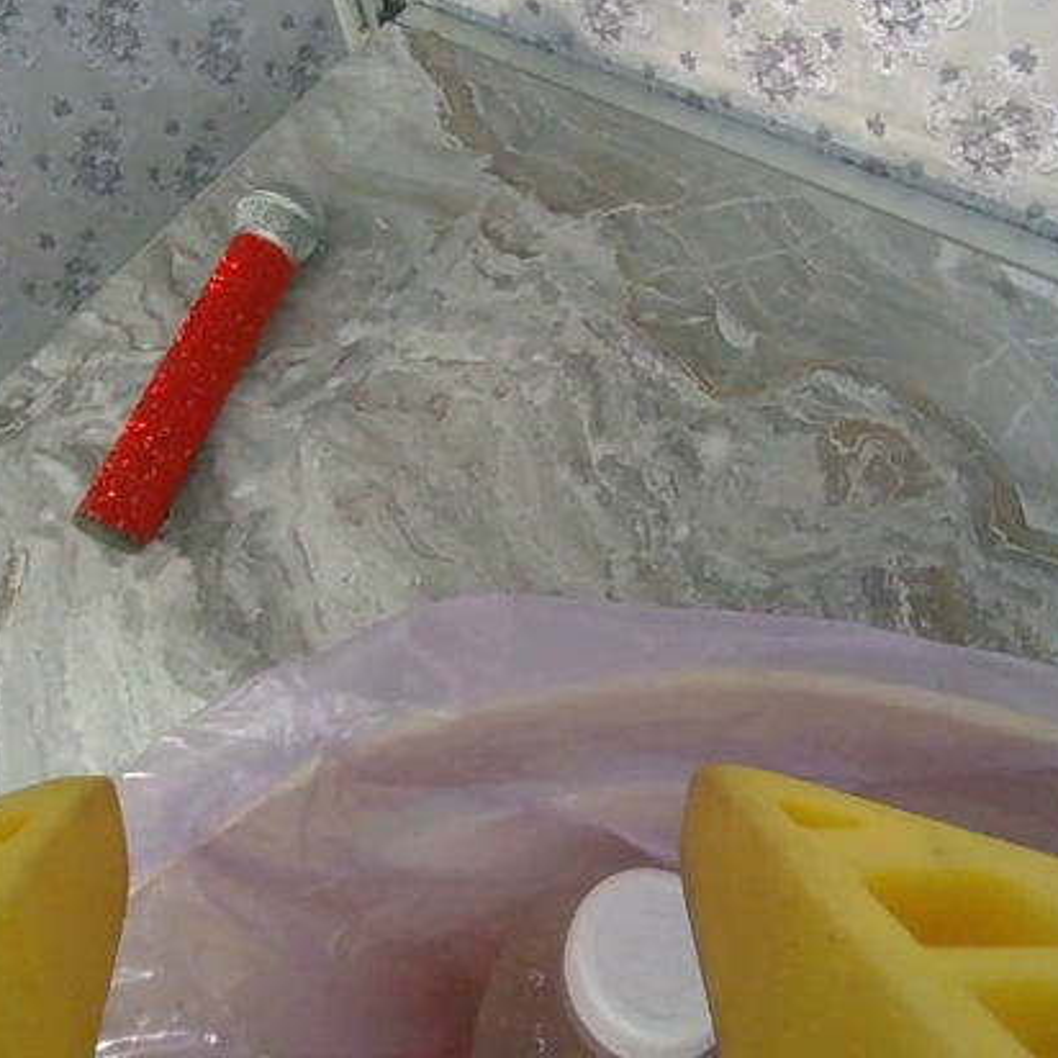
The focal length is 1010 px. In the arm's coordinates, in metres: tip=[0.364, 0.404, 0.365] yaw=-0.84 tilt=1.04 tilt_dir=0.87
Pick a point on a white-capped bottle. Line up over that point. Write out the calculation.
White-capped bottle: pixel (638, 961)
Spot straight below the gripper: (612, 1026)
Offset right in the picture: about 0.017 m
Offset up in the picture: about -0.002 m
Picture right, in the arm's axes = (cos(yaw), sin(yaw)) = (cos(-0.84), sin(-0.84)) = (0.667, -0.745)
Picture up, in the arm's axes = (-sin(yaw), cos(yaw)) = (0.745, 0.667)
Move = offset right * picture right + offset up * picture up = 0.017 * (0.667, -0.745) + (-0.002) * (0.745, 0.667) = (0.010, -0.014) m
Target = tip + move = (0.364, 0.404) + (0.010, -0.014) = (0.374, 0.390) m
Distance to move = sqrt(0.010^2 + (-0.014)^2) = 0.017 m
Already lined up (within 0.02 m)? 0.017 < 0.02, so yes
